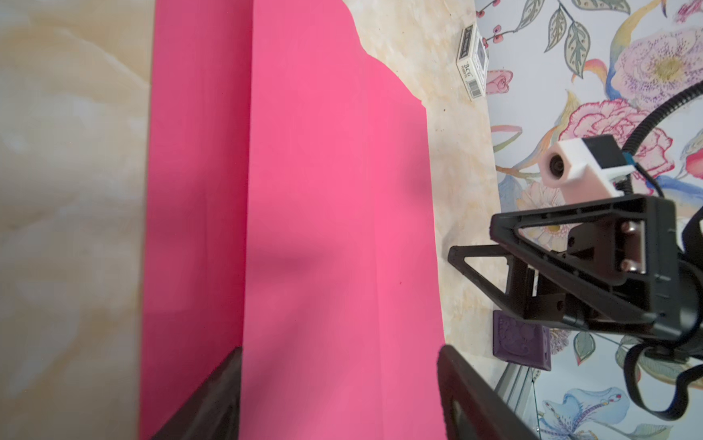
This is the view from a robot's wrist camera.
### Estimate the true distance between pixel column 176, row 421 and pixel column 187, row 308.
About 1.6 in.

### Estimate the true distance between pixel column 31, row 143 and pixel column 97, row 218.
About 0.9 in.

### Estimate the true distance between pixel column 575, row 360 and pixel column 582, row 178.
About 17.3 in.

